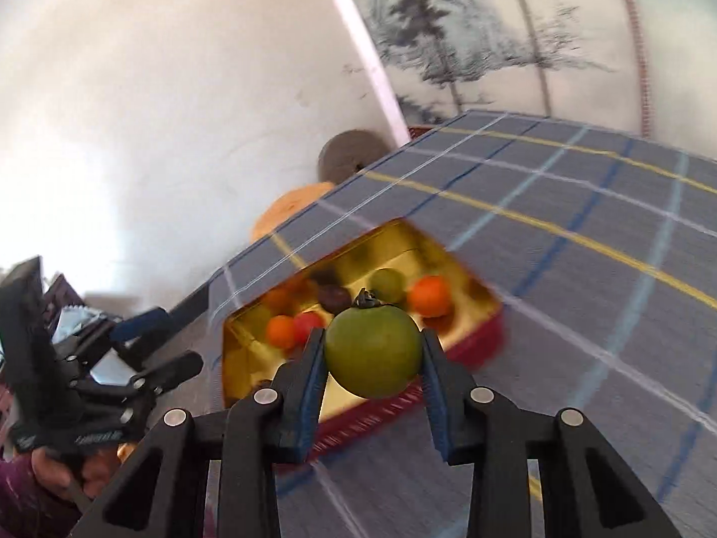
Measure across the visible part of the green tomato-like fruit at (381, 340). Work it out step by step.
True span: about 3.6 cm
Edge pixels: (339, 383), (408, 314)
Span in the image = sqrt((408 - 339)^2 + (383 - 314)^2) = 98 px
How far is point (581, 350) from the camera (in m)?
0.19
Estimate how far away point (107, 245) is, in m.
1.23
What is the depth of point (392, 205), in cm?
46.0
